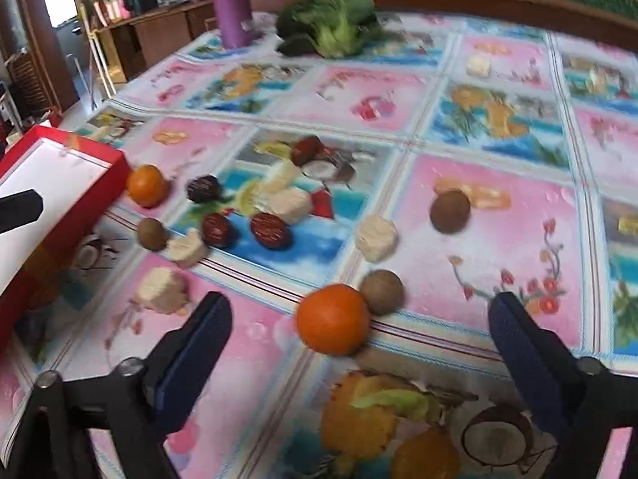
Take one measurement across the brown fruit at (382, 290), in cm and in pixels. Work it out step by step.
Real size: about 2.3 cm
Opposite edges: (372, 270), (393, 312)
Apparent size = sqrt((393 - 372)^2 + (312 - 270)^2) = 47 px
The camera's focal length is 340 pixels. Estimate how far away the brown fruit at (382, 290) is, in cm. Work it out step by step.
Depth = focal length * real size / apparent size = 340 * 2.3 / 47 = 16.6 cm
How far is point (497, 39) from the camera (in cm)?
42.9
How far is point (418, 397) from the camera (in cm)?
13.3
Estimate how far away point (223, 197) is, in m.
0.236
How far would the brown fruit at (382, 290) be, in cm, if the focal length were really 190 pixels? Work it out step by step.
Depth = focal length * real size / apparent size = 190 * 2.3 / 47 = 9.3 cm
